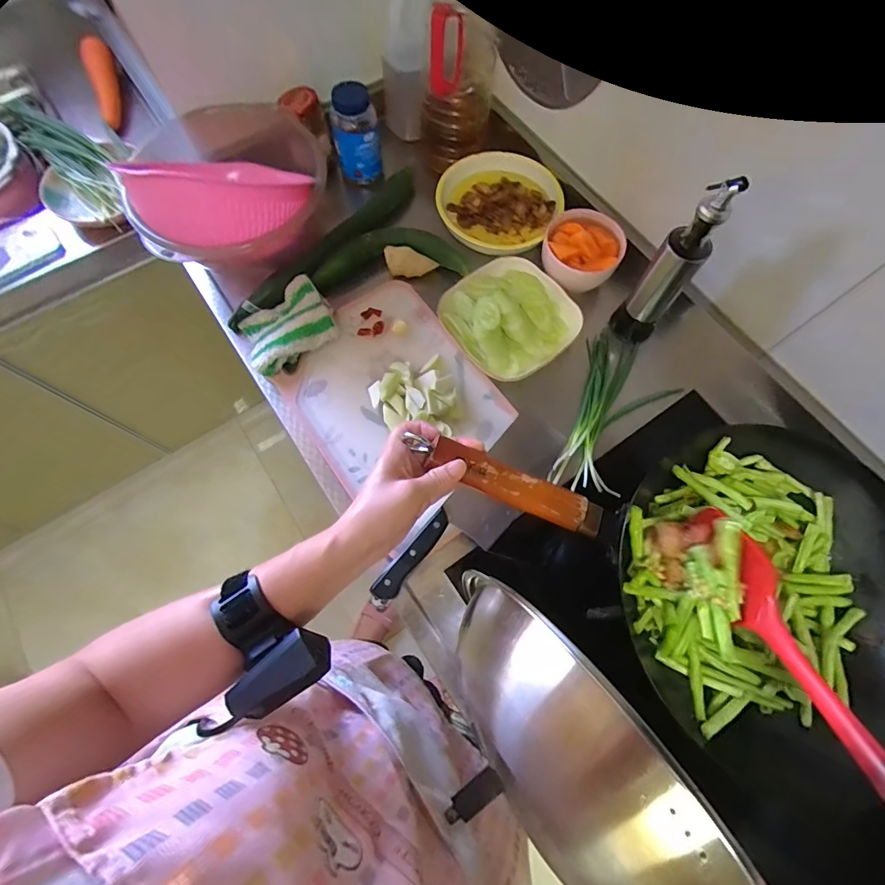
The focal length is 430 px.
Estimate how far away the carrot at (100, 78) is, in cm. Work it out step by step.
Opposite edges: (85, 36), (119, 132)
Physical span ≈ 17.9 cm
Span in the image = √((119 − 85)² + (132 − 36)²) = 102 px
Depth = focal length × physical span / span in the image = 430 × 17.9 / 102 = 75.5 cm
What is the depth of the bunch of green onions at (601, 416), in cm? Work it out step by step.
Opposite edges: (638, 347), (554, 483)
Physical span ≈ 22.1 cm
Span in the image = √((638 − 554)² + (483 − 347)²) = 160 px
Depth = focal length × physical span / span in the image = 430 × 22.1 / 160 = 59.4 cm
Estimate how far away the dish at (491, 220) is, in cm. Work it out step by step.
Opposite edges: (434, 202), (565, 202)
Physical span ≈ 20.8 cm
Span in the image = 565 − 434 = 131 px
Depth = focal length × physical span / span in the image = 430 × 20.8 / 131 = 68.3 cm
